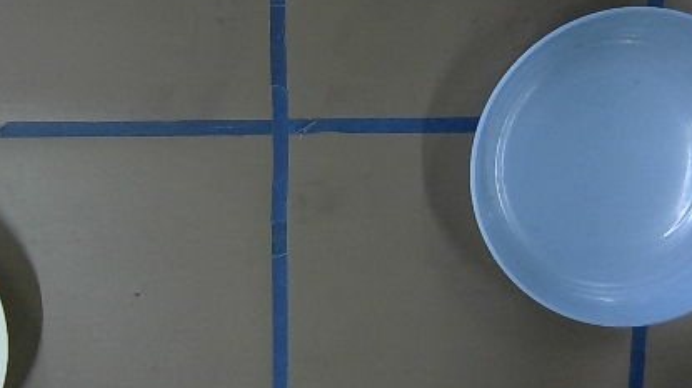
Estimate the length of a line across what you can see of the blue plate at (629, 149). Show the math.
Real size ≈ 20.0 cm
Edge pixels: (628, 7), (628, 325)
Size in pixels = 325 − 7 = 318 px
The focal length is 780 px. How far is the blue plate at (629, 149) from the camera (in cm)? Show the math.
Distance = focal length × real size / size in pixels = 780 × 20.0 / 318 = 49.1 cm
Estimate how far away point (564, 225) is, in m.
0.50
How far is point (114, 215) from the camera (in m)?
0.51
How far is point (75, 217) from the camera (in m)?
0.51
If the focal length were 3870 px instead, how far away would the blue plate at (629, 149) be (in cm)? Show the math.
Distance = focal length × real size / size in pixels = 3870 × 20.0 / 318 = 243.4 cm
